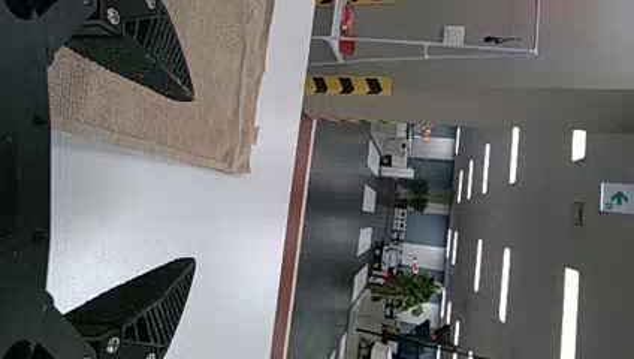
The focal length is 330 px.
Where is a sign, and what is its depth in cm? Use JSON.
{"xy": [616, 192], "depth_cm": 250.5}
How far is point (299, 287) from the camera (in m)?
3.272
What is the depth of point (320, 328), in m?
4.223
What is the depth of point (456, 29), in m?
2.057
